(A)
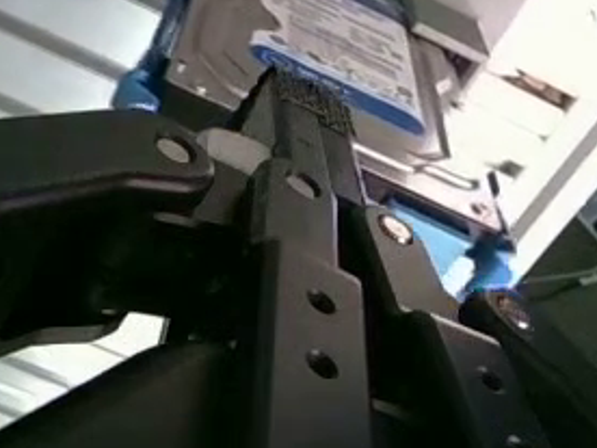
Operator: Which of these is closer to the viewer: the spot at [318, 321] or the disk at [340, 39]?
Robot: The spot at [318, 321]
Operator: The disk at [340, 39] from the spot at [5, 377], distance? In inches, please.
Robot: 12.6in
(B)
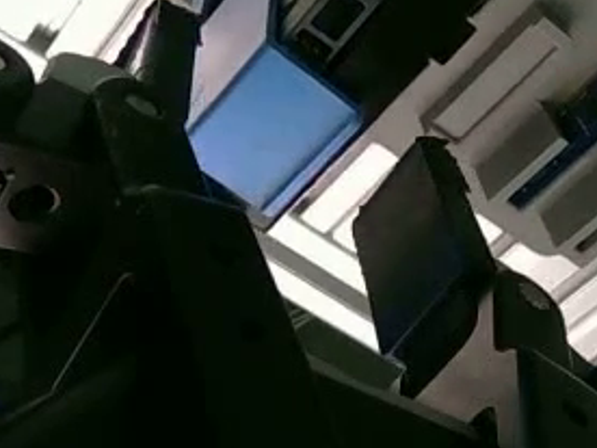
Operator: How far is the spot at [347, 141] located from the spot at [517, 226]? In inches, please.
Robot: 8.6in
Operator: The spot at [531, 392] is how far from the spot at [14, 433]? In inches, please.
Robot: 2.3in
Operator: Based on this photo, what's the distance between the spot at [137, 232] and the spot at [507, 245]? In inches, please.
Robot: 11.6in
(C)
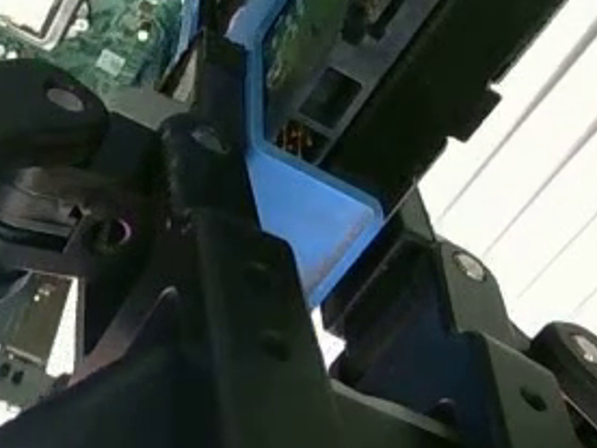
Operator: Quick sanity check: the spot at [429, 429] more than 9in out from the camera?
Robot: No
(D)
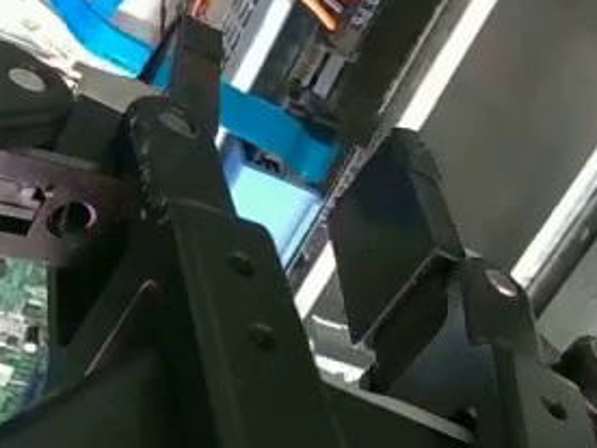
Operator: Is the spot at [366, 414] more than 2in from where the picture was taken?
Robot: Yes
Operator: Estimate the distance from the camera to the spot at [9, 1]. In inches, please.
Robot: 12.5in
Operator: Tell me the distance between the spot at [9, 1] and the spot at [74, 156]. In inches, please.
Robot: 9.2in
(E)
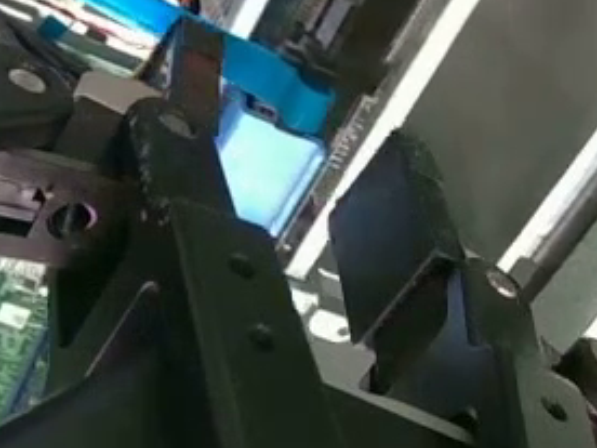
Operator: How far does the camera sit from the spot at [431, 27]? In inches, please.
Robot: 7.3in
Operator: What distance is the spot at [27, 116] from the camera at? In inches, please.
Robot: 4.1in
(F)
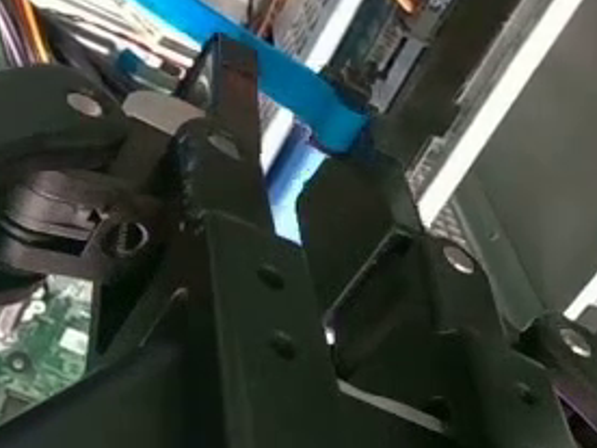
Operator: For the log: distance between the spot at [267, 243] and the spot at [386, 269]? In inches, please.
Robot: 1.4in
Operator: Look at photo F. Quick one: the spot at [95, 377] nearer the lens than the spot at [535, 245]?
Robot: Yes
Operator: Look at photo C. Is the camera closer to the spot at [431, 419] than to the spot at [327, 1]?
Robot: Yes
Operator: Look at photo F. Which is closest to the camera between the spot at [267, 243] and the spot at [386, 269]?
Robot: The spot at [267, 243]
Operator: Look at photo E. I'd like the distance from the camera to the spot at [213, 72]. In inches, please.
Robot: 5.4in
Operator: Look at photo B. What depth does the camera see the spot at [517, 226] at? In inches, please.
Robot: 13.8in
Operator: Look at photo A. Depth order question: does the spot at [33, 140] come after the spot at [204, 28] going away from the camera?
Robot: No
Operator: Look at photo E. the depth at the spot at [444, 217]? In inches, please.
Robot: 5.6in
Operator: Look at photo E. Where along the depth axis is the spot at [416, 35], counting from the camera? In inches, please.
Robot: 7.4in
